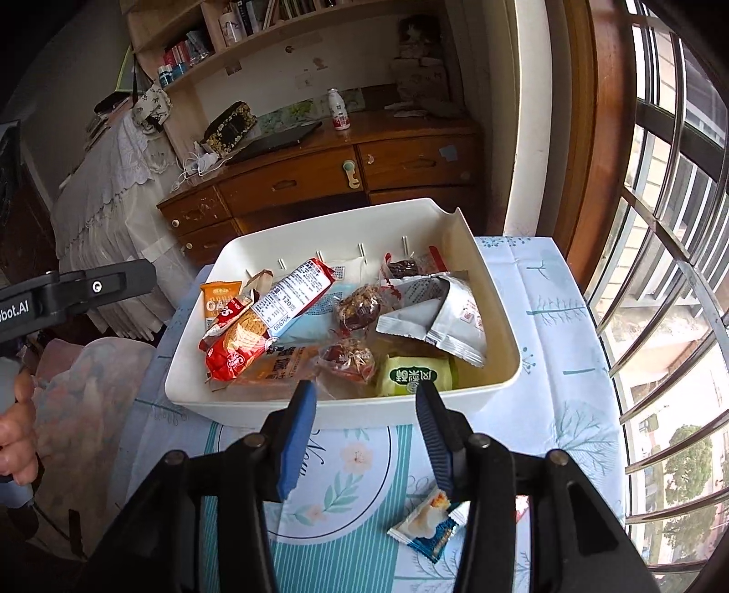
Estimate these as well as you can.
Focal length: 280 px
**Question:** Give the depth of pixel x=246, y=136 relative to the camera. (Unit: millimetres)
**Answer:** 1039 millimetres, roughly.

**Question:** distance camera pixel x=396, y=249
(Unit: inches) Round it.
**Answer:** Looks like 15 inches.

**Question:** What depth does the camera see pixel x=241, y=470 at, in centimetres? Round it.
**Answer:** The camera is 6 centimetres from pixel x=241, y=470.

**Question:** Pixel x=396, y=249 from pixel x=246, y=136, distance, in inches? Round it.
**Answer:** It comes to 46 inches.

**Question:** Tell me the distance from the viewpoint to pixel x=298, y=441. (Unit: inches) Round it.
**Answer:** Looks like 3 inches.

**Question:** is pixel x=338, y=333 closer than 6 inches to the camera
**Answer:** no

